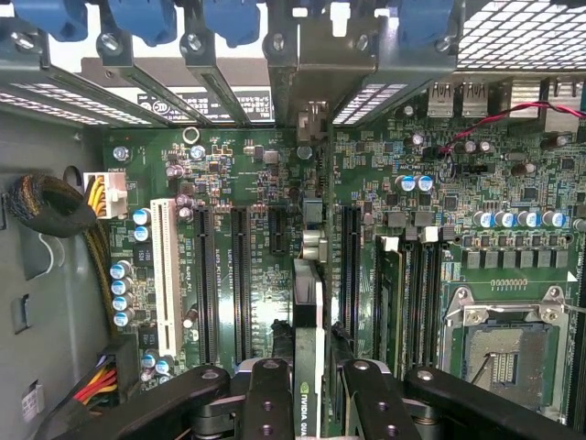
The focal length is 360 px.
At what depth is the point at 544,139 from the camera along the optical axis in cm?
20.0

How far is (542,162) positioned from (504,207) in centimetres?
3.2

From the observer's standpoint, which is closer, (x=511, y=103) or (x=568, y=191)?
(x=511, y=103)

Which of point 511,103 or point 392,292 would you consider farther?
point 392,292

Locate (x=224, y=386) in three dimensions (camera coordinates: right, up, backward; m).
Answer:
(-0.018, -0.043, -0.096)

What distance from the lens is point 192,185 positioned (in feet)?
0.65

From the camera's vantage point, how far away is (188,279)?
0.671 feet

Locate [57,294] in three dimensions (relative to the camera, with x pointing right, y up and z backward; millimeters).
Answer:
(-111, -33, -168)

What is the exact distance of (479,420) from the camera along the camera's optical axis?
0.08 metres

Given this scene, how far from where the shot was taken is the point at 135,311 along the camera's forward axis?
0.675 feet

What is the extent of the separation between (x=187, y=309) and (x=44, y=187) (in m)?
0.10

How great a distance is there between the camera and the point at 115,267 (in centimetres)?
19.7

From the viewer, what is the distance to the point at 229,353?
0.21 meters

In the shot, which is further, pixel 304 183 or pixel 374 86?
pixel 304 183

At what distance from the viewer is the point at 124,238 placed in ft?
0.66

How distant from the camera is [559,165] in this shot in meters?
0.20

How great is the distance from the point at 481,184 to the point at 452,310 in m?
0.07

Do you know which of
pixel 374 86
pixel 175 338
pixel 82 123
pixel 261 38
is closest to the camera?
pixel 261 38

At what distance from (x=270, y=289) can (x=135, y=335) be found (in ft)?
0.27

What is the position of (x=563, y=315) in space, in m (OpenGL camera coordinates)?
(0.162, -0.055, -0.213)

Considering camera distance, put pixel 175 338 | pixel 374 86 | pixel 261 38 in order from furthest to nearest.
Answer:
pixel 175 338 > pixel 374 86 > pixel 261 38

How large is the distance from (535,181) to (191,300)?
208 mm
